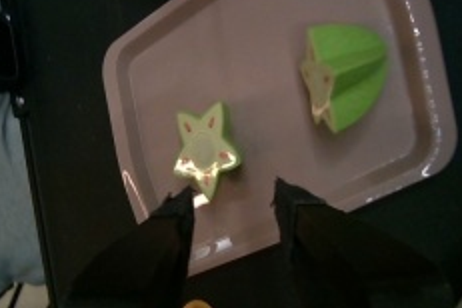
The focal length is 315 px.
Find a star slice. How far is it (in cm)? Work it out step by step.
Pixel: (207, 144)
Endpoints: (176, 163), (233, 146)
Size in the image = sqrt((233 - 176)^2 + (163 - 146)^2) = 59 px
True size ≈ 4.2 cm
Distance from the camera = focal length * true size / size in the image = 315 * 4.2 / 59 = 22.4 cm
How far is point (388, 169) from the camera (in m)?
0.206
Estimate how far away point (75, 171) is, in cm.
28.5
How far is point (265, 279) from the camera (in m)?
0.237
